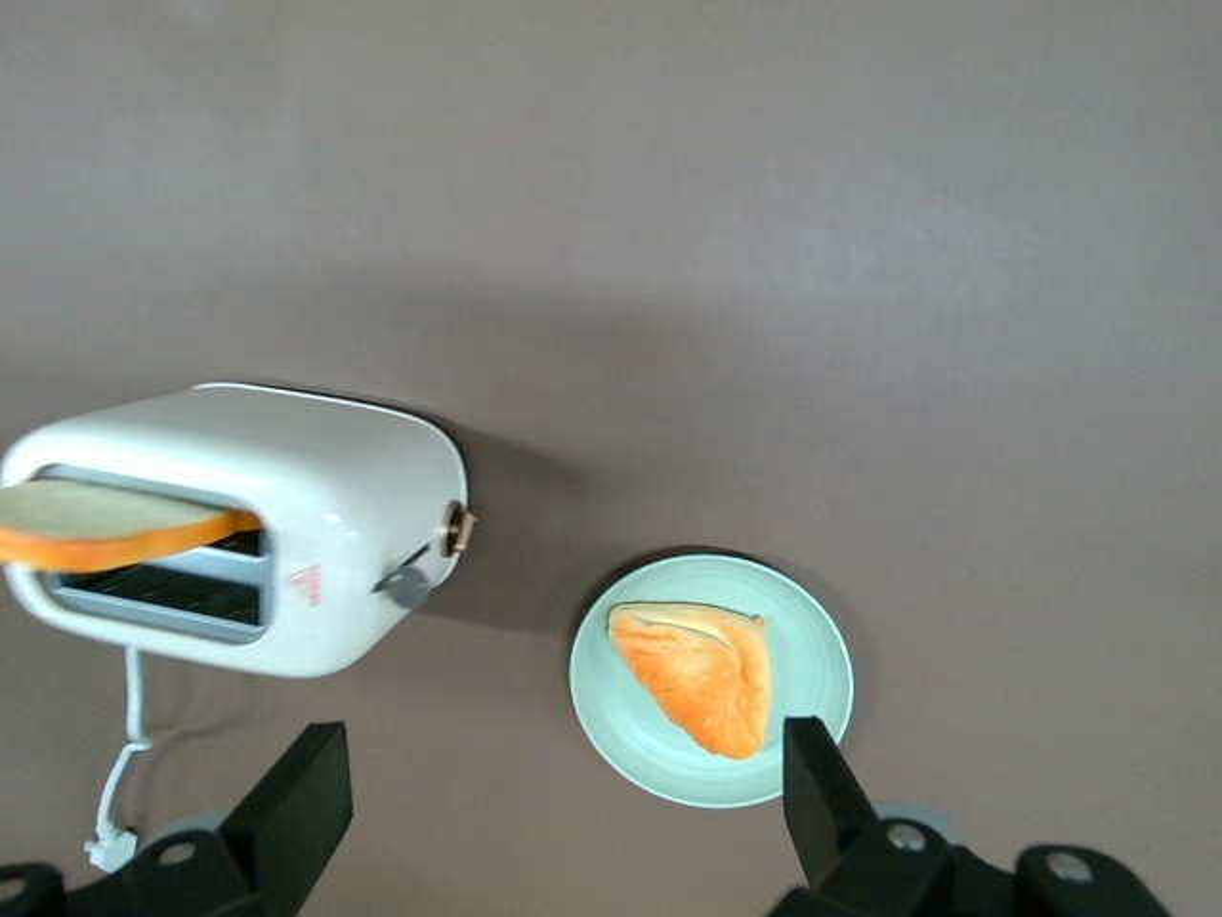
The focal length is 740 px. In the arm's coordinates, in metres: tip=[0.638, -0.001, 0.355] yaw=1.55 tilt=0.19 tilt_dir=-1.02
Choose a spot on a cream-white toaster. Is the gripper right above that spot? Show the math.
Cream-white toaster: at (335, 503)
Where the gripper would land: (691, 417)
Error right in the picture ≈ -0.176 m
Error up in the picture ≈ -0.020 m
Picture right, in the arm's axes = (cos(yaw), sin(yaw)) = (cos(1.55), sin(1.55)) = (0.021, 1.000)
Picture up, in the arm's axes = (-sin(yaw), cos(yaw)) = (-1.000, 0.021)
Move = error right · picture right + error up · picture up = -0.176 · (0.021, 1.000) + (-0.020) · (-1.000, 0.021) = (0.016, -0.176) m
Target = tip + move = (0.638, -0.001) + (0.016, -0.176) = (0.654, -0.177) m
Length of the move = √(0.016² + (-0.176)²) = 0.177 m
Lined up (within 0.02 m)? 0.177 ≥ 0.02, so no
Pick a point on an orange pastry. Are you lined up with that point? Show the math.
Orange pastry: at (697, 669)
Where the gripper would land: (691, 417)
Error right in the picture ≈ 0.008 m
Error up in the picture ≈ -0.164 m
Picture right, in the arm's axes = (cos(yaw), sin(yaw)) = (cos(1.55), sin(1.55)) = (0.021, 1.000)
Picture up, in the arm's axes = (-sin(yaw), cos(yaw)) = (-1.000, 0.021)
Move = error right · picture right + error up · picture up = 0.008 · (0.021, 1.000) + (-0.164) · (-1.000, 0.021) = (0.164, 0.005) m
Target = tip + move = (0.638, -0.001) + (0.164, 0.005) = (0.802, 0.004) m
Length of the move = √(0.164² + 0.005²) = 0.164 m
Lined up (within 0.02 m)? 0.164 ≥ 0.02, so no
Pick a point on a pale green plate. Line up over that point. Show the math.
Pale green plate: at (615, 719)
Where the gripper would land: (691, 417)
Error right in the picture ≈ -0.055 m
Error up in the picture ≈ -0.230 m
Picture right, in the arm's axes = (cos(yaw), sin(yaw)) = (cos(1.55), sin(1.55)) = (0.021, 1.000)
Picture up, in the arm's axes = (-sin(yaw), cos(yaw)) = (-1.000, 0.021)
Move = error right · picture right + error up · picture up = -0.055 · (0.021, 1.000) + (-0.230) · (-1.000, 0.021) = (0.229, -0.060) m
Target = tip + move = (0.638, -0.001) + (0.229, -0.060) = (0.867, -0.061) m
Length of the move = √(0.229² + (-0.060)²) = 0.237 m
Already lined up (within 0.02 m)? 0.237 ≥ 0.02, so no
